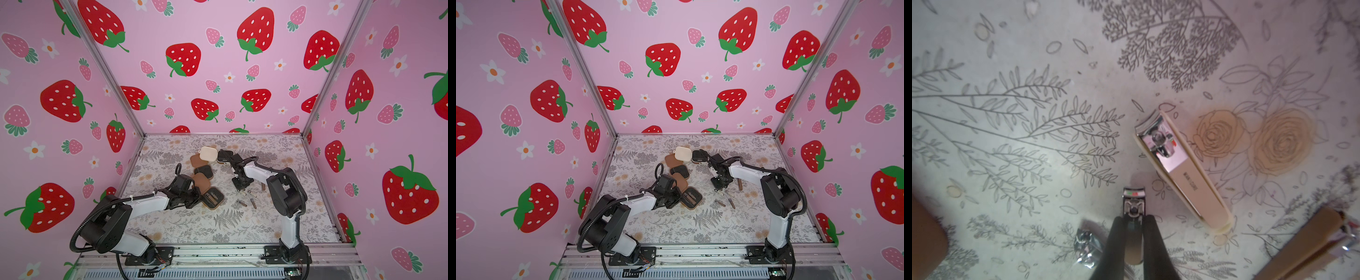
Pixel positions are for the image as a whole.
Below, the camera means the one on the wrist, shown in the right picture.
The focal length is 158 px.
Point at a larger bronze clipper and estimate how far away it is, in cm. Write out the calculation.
Pixel: (1181, 167)
Opposite edges: (1169, 185), (1200, 164)
Apparent size = √((1200 − 1169)² + (185 − 164)²) = 37 px
True size ≈ 1.9 cm
Depth = focal length × true size / apparent size = 158 × 1.9 / 37 = 8.1 cm
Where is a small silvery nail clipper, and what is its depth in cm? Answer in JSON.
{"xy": [1133, 200], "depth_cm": 9.4}
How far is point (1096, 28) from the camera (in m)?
0.072
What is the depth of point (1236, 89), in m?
0.084
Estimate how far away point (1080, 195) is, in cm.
9.5
